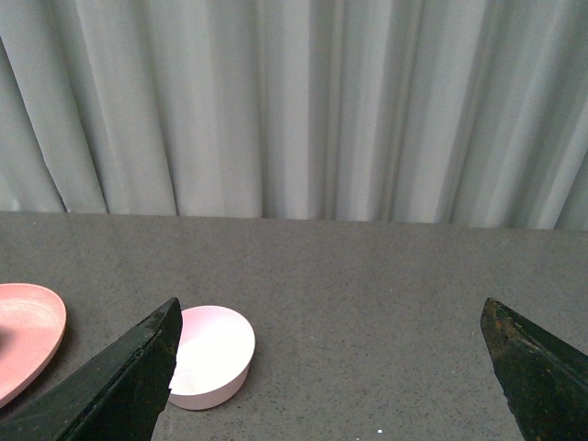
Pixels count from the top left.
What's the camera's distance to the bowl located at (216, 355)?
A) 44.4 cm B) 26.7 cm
A
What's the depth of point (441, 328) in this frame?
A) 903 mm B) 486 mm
B
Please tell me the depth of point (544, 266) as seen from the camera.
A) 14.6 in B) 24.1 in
B
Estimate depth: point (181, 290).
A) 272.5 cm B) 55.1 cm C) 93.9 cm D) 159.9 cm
B
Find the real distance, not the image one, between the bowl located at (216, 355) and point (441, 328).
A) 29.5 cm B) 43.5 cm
A
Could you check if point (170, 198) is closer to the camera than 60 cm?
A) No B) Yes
A
